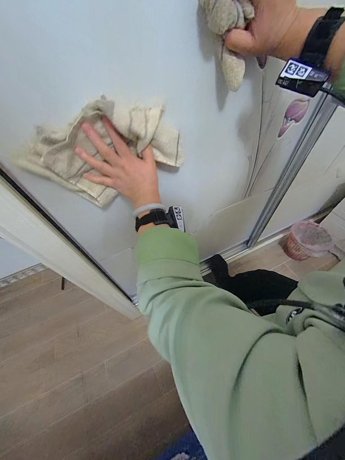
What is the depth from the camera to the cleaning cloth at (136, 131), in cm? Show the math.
Edges: (35, 174), (164, 106)
Physical span parallel to the image plane: about 28.3 cm
Span in pixels = sqrt((164 - 35)^2 + (174 - 106)^2) = 146 px
Focal length: about 170 px
Distance from the camera = focal length * physical span / span in pixels = 170 * 28.3 / 146 = 33.0 cm
